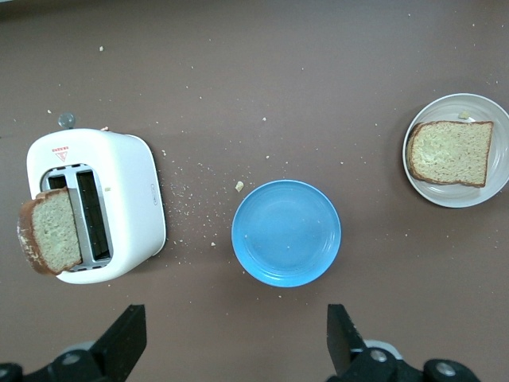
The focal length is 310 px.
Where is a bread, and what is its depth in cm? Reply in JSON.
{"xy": [448, 151], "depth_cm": 53.6}
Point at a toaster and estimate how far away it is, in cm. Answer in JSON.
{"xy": [106, 167], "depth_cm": 42.4}
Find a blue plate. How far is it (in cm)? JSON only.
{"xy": [287, 226], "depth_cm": 57.5}
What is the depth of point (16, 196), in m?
0.599
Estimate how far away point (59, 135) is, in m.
0.422
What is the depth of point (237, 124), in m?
0.570
